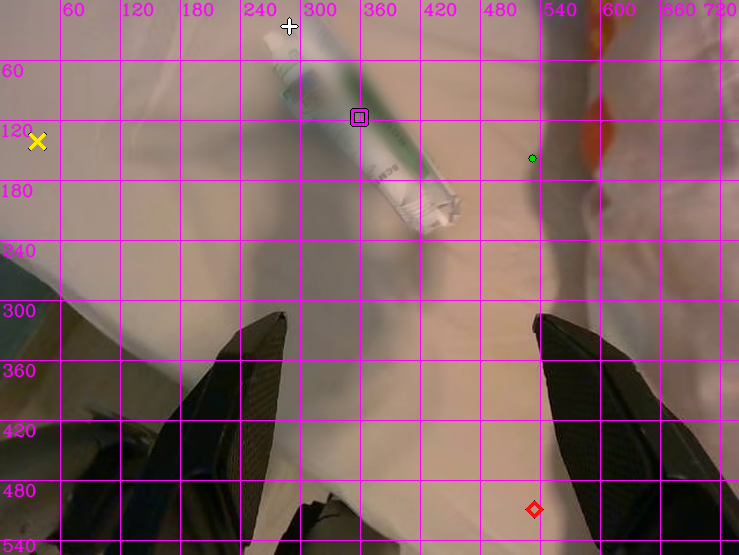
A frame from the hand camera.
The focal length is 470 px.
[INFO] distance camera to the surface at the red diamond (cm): 18
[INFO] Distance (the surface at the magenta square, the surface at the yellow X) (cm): 17
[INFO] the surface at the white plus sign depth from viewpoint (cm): 24
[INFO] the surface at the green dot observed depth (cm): 21
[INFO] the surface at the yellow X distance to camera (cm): 24
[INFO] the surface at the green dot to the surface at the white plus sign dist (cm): 14
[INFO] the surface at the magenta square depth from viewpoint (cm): 22
